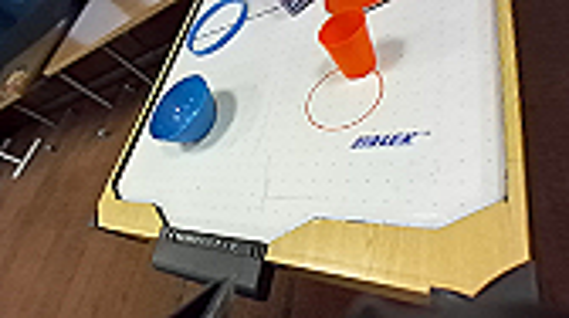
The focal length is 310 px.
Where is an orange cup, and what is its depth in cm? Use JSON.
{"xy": [357, 55], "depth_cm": 43.8}
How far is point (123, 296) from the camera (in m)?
1.794
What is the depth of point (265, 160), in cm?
50.0
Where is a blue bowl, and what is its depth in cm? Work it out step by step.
Position in the image: (177, 120)
Opposite edges: (163, 136), (208, 91)
Apparent span = √((208 - 163)² + (136 - 91)²) = 64 px
Physical span ≈ 13.9 cm
Distance = focal length × physical span / apparent span = 310 × 13.9 / 64 = 67.3 cm
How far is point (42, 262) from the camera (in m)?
2.654
